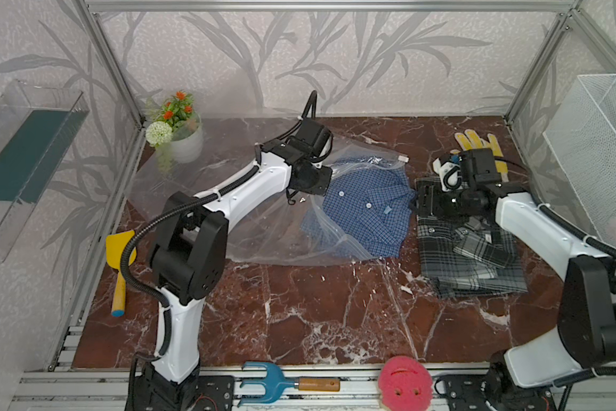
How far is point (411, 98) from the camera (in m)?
1.229
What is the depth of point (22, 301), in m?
0.784
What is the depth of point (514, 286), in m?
0.872
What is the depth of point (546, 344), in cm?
55.8
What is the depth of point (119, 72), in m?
1.104
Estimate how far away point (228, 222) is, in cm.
51.7
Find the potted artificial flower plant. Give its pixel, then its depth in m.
(177, 135), 1.007 m
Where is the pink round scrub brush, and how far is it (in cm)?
(405, 384), 73.3 cm
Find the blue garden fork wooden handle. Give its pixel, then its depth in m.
(277, 385), 0.745 m
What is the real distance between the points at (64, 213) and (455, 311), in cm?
91.5
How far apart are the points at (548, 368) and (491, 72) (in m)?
0.827
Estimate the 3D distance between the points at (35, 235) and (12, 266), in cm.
7.8
